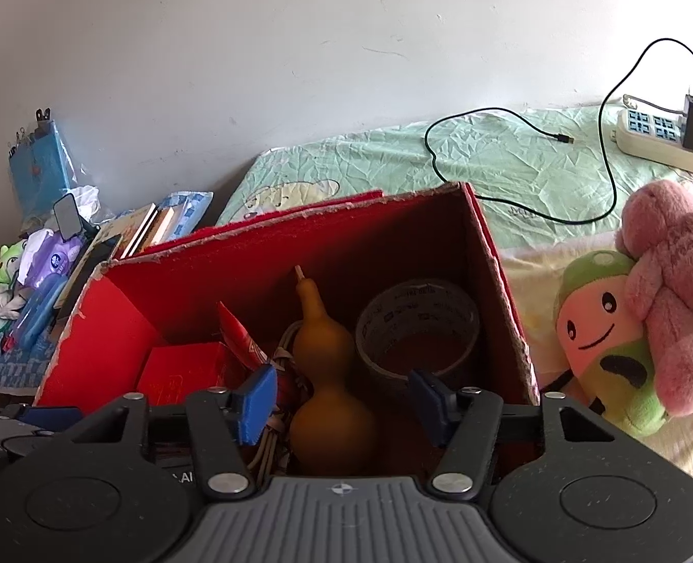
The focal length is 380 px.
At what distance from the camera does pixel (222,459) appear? 6.3 cm
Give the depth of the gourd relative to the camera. 23.3 cm
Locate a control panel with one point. not in view
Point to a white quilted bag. not found
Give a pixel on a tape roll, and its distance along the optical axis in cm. (419,326), 29.9 cm
